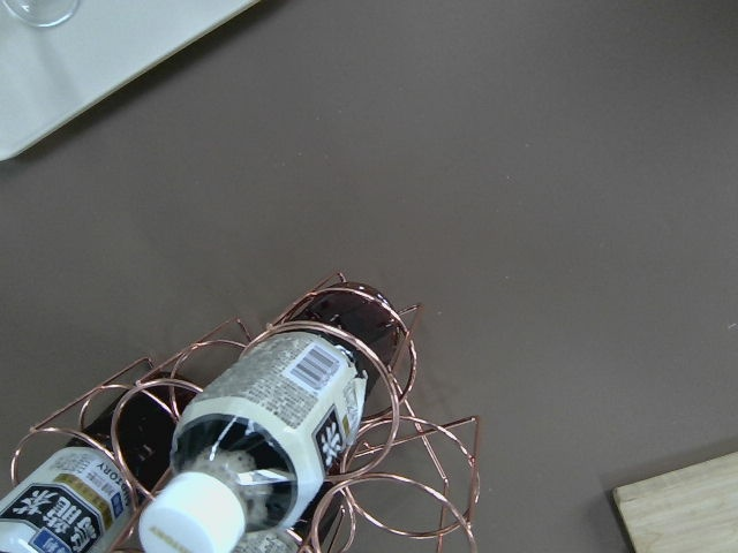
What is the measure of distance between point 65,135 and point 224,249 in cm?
14.4

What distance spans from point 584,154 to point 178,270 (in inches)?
11.72

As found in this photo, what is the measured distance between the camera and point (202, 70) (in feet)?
1.203

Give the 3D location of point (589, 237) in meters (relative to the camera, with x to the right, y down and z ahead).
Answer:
(0.146, -0.025, 0.355)

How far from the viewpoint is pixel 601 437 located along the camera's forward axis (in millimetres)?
383

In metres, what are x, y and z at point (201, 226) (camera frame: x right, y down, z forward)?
(-0.124, -0.036, 0.392)

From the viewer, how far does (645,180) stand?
0.342 meters

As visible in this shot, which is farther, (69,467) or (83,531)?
(69,467)

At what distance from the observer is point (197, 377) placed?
41.9cm

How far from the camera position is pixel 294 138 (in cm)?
36.8

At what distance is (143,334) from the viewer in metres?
0.418

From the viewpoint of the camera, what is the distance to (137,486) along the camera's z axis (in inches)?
12.43

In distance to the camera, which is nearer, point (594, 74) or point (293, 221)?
point (594, 74)

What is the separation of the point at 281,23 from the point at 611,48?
211 millimetres

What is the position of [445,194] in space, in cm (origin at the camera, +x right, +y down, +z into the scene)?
(5.1, -5.5, 36.2)

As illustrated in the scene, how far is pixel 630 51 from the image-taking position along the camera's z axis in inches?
12.90

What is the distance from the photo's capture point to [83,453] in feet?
1.047

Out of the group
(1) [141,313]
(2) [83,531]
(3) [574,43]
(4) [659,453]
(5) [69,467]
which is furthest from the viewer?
(1) [141,313]

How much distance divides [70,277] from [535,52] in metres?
0.375

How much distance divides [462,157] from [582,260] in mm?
107

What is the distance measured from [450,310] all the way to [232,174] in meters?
0.183

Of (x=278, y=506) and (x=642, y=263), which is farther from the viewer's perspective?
(x=642, y=263)

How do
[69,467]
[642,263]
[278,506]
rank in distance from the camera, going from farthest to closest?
[642,263] → [69,467] → [278,506]
